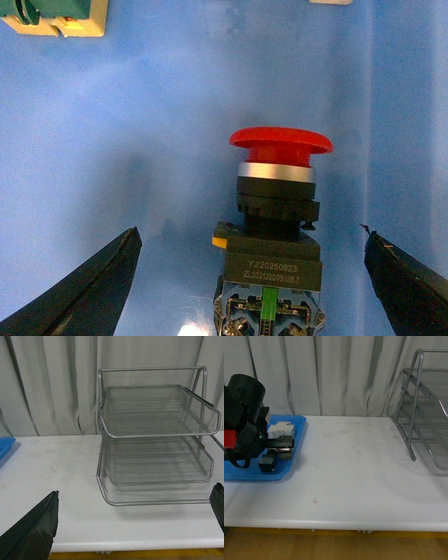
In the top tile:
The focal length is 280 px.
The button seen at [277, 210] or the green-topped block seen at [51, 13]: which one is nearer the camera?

the button

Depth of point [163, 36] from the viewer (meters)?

0.137m

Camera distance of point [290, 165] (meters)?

0.095m

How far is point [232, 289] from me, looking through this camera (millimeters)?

91mm

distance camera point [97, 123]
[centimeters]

13.2cm

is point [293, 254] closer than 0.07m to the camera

no

